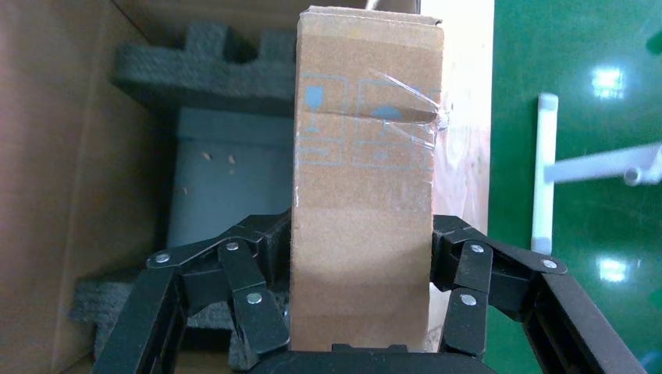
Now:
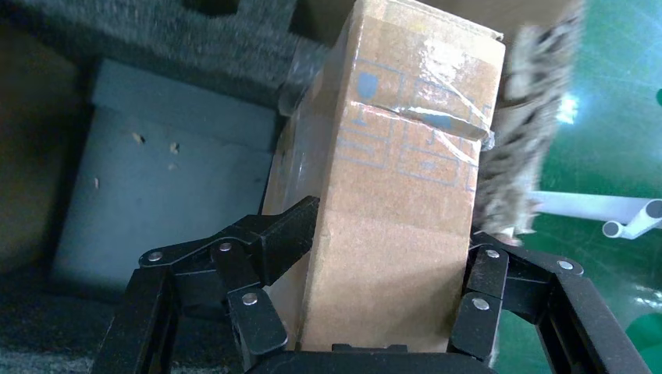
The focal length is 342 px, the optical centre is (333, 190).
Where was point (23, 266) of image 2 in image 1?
[149, 252]
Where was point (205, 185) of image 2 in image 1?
[255, 181]
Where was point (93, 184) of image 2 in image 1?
[183, 192]
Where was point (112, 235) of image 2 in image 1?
[200, 225]
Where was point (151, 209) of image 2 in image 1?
[222, 203]
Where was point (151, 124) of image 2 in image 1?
[215, 145]
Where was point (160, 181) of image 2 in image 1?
[226, 183]
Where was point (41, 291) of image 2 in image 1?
hidden
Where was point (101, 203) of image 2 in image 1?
[190, 204]
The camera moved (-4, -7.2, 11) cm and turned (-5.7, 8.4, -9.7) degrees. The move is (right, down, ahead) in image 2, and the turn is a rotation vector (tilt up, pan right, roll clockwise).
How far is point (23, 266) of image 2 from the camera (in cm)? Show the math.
Match in image 1: (149, 252)
Lens distortion: small
Without the rotation = (149, 252) rotated by (5.7, -8.4, 9.7) degrees = (75, 183)
Shift in y = 183 - 266 = -83 px
Pixels from centre = 183 - 190 = -7 px
Depth = (focal length * move down - pixels from centre * move ahead) / shift = (342 * (-7.2) - (-7) * 11) / (-83) = (-2462.4 - (-77)) / (-83) = -2385.4 / (-83) = 28.7 cm
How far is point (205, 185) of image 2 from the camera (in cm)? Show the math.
Match in image 1: (255, 181)
Lens distortion: small
Without the rotation = (255, 181) rotated by (5.7, -8.4, 9.7) degrees = (205, 127)
Shift in y = 127 - 185 = -58 px
Pixels from centre = 127 - 190 = -63 px
Depth = (focal length * move down - pixels from centre * move ahead) / shift = (342 * (-7.2) - (-63) * 11) / (-58) = (-2462.4 - (-693)) / (-58) = -1769.4 / (-58) = 30.5 cm
